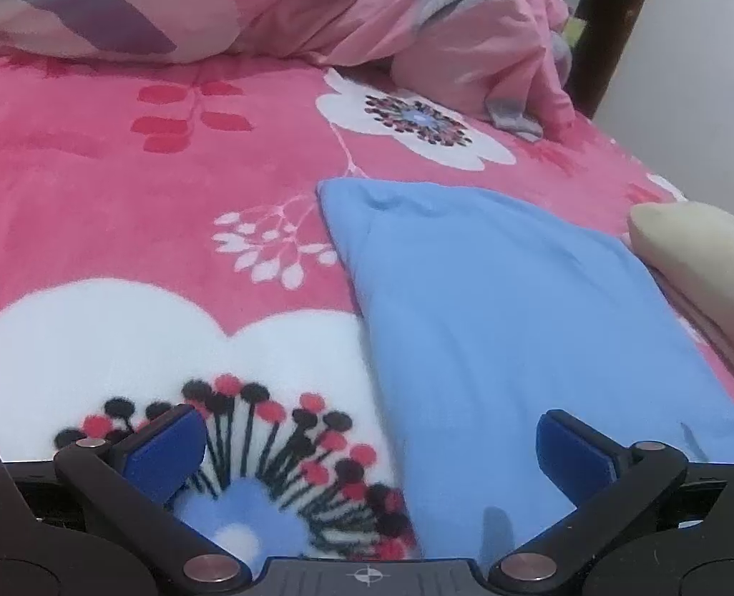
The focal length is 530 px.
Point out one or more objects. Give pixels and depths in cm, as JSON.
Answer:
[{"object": "folded light-blue garment", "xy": [498, 318], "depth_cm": 25.6}, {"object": "pink floral bedspread", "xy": [46, 189], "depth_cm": 25.1}]

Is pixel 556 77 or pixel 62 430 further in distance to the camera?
pixel 556 77

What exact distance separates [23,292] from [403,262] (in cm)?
18.2

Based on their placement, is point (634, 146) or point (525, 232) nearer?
point (525, 232)

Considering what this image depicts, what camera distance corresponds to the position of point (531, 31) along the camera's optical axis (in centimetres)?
60.7

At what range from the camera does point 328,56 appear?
0.613 m

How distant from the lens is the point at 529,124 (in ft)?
2.279

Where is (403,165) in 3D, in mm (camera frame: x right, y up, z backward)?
(31, 112, -447)

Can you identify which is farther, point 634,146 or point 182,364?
point 634,146

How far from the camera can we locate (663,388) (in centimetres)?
25.0

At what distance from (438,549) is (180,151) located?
0.308 m

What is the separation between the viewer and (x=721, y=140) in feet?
4.790

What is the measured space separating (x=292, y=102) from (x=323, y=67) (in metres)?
0.155

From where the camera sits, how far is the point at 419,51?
2.033ft

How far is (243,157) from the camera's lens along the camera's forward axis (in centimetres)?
36.9

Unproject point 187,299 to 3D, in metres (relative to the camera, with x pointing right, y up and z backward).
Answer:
(-0.075, -0.001, -0.216)

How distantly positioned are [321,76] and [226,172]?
317 millimetres

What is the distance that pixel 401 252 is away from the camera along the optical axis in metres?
0.283
